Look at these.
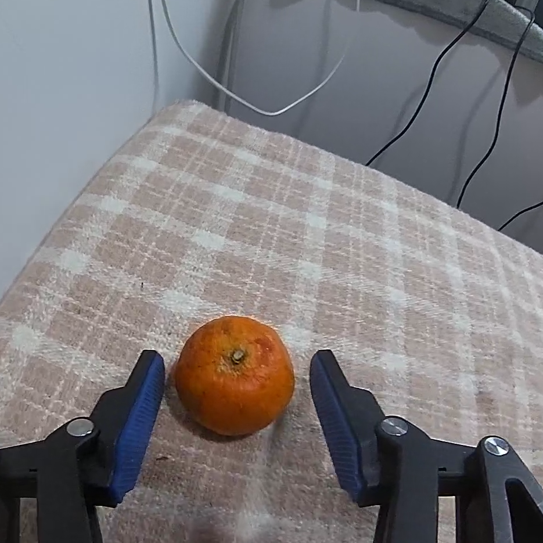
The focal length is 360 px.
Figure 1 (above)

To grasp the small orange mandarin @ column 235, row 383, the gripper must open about 1.5 in.
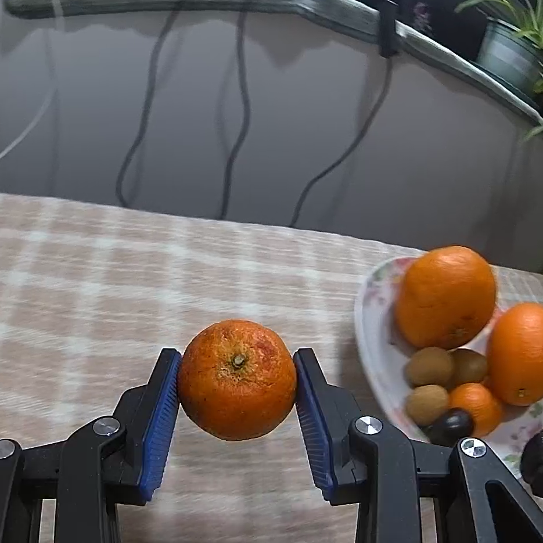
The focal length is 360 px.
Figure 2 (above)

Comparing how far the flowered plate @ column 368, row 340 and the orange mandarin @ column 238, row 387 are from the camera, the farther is the flowered plate.
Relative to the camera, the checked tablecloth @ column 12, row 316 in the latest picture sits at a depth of 6.6 in.
